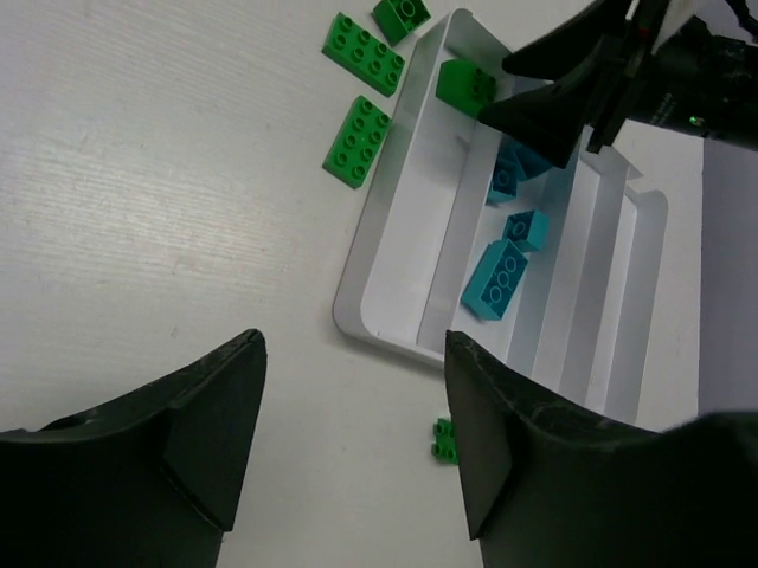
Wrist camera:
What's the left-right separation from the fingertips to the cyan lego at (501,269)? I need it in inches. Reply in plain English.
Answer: Taken left-right from the claw, the cyan lego at (501,269) is located 4.6 in right.
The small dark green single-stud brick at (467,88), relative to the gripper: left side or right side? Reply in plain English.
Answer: Relative to the gripper, the small dark green single-stud brick at (467,88) is on the right.
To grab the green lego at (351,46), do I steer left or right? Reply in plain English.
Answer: In the photo, the green lego at (351,46) is found to the left of the gripper.
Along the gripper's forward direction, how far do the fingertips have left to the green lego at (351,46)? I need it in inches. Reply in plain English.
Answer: Along the gripper's pointing direction, the green lego at (351,46) lies ahead of the fingertips by 10.9 in.
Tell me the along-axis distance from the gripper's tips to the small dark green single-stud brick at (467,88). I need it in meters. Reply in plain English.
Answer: The forward distance from the fingertips along the tool axis to the small dark green single-stud brick at (467,88) is 0.291 m.
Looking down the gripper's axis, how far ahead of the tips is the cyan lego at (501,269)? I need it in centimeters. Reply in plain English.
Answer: In the pointing direction, the distance still to close between the jaws and the cyan lego at (501,269) is 18.3 cm.
